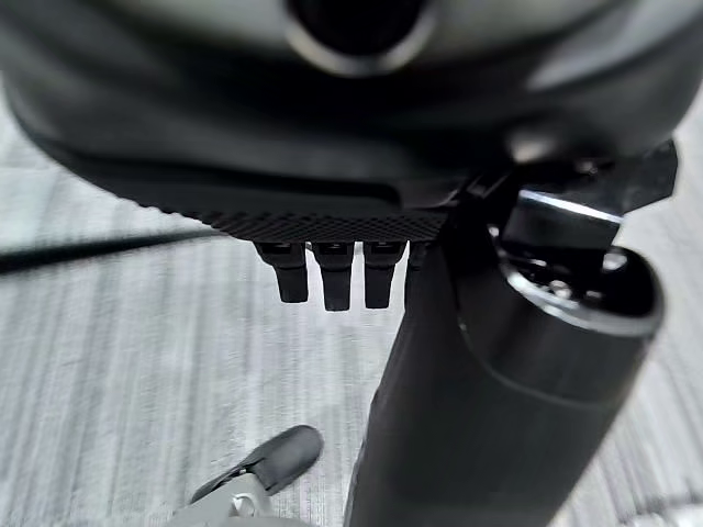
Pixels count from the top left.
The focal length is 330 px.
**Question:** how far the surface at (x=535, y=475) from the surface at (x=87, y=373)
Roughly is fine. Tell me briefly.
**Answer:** Close to 716 millimeters.

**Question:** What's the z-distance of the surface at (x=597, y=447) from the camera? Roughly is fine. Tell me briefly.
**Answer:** 65 millimeters, roughly.

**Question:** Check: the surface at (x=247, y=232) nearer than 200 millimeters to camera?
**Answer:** yes

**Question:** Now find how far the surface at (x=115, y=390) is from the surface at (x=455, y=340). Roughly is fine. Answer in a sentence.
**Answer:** I'd say 681 millimeters.

